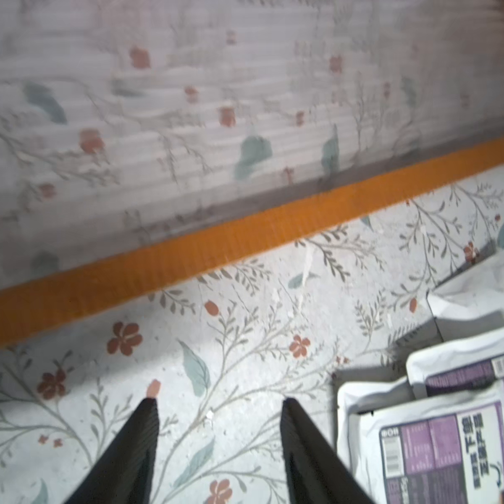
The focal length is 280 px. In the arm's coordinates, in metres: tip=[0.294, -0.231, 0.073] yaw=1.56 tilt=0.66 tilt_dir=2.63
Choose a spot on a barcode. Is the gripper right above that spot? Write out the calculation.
Barcode: at (392, 447)
Spot straight below the gripper: (178, 363)
Gap right in the image ~ 0.128 m
Gap up in the image ~ -0.054 m
Image right, in the arm's axes = (cos(yaw), sin(yaw)) = (cos(1.56), sin(1.56)) = (0.011, 1.000)
Image up, in the arm's axes = (-sin(yaw), cos(yaw)) = (-1.000, 0.011)
Move = gap right * image right + gap up * image up = 0.128 * (0.011, 1.000) + (-0.054) * (-1.000, 0.011) = (0.055, 0.127) m
Target = tip + move = (0.294, -0.231) + (0.055, 0.127) = (0.349, -0.104) m
Length of the move = sqrt(0.055**2 + 0.127**2) = 0.138 m
Lined up (within 0.02 m)? 0.138 >= 0.02, so no
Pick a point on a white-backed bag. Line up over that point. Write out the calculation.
White-backed bag: at (434, 450)
Spot straight below the gripper: (178, 363)
Gap right in the image ~ 0.156 m
Gap up in the image ~ -0.058 m
Image right, in the arm's axes = (cos(yaw), sin(yaw)) = (cos(1.56), sin(1.56)) = (0.011, 1.000)
Image up, in the arm's axes = (-sin(yaw), cos(yaw)) = (-1.000, 0.011)
Move = gap right * image right + gap up * image up = 0.156 * (0.011, 1.000) + (-0.058) * (-1.000, 0.011) = (0.060, 0.155) m
Target = tip + move = (0.294, -0.231) + (0.060, 0.155) = (0.354, -0.076) m
Length of the move = sqrt(0.060**2 + 0.155**2) = 0.166 m
Already lined up (within 0.02 m)? 0.166 >= 0.02, so no
